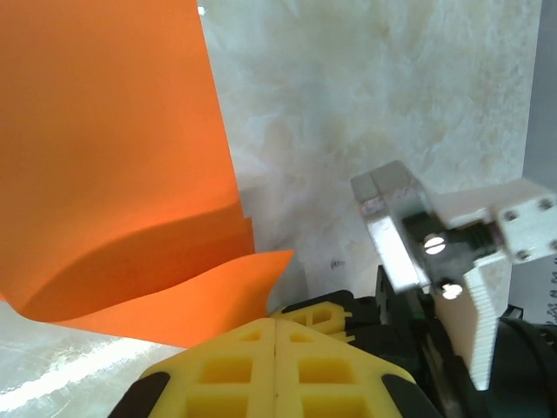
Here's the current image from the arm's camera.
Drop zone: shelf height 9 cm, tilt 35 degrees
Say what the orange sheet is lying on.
A pale, marbled surface.
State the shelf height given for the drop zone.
The shelf height for the drop zone is 9 cm.
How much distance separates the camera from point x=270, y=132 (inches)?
Roughly 6.6 inches from the viewpoint.
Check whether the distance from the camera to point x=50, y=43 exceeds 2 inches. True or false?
True.
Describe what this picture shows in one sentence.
A yellow gripper with black and metal parts reaches toward an orange sheet with a curled edge, lying on a pale, marbled surface.
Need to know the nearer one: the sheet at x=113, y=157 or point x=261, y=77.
The sheet at x=113, y=157 is closest.
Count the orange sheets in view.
There is one orange sheet.
